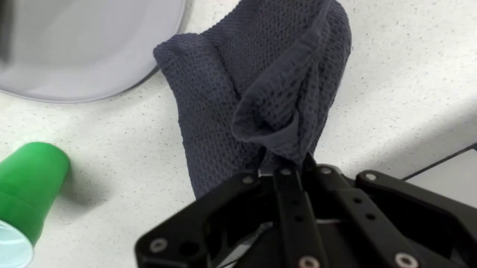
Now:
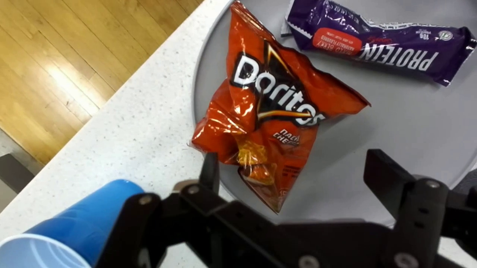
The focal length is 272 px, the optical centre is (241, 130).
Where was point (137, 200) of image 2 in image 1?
on the gripper
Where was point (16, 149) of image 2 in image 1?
out of view
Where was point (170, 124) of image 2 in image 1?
out of view
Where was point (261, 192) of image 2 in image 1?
out of view
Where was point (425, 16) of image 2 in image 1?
out of view
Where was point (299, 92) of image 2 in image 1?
out of view
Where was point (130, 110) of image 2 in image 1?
out of view
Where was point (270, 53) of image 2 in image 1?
out of view
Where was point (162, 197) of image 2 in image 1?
out of view
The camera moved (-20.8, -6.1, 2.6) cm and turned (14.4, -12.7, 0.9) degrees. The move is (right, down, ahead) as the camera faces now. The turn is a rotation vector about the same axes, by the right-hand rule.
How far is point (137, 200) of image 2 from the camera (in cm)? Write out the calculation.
In image 1: it moves with the camera, so can't triangulate
Estimated depth ≈ 10.5 cm
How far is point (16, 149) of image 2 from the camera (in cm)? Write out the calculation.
In image 1: out of view, so can't triangulate
Estimated depth ≈ 134.2 cm
